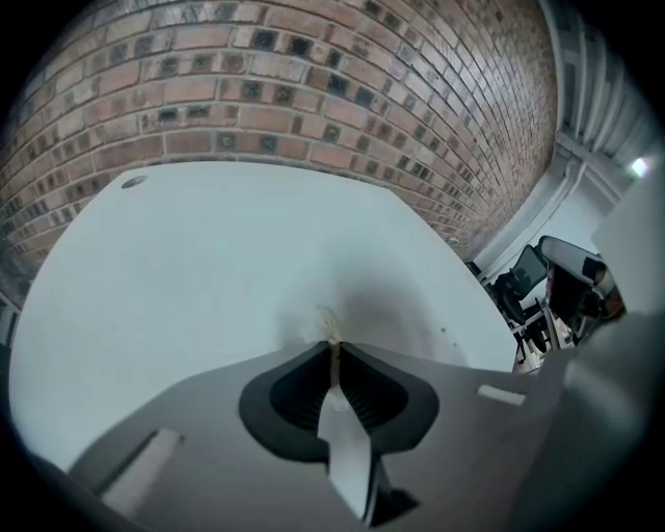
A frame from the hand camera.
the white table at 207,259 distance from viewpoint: 0.130 m
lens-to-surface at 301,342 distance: 0.112 m
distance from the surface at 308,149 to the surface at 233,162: 0.192 m
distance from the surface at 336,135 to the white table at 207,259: 0.426 m
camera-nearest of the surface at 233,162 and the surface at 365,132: The surface at 233,162
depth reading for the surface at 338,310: 0.141 m
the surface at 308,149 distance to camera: 0.355 m
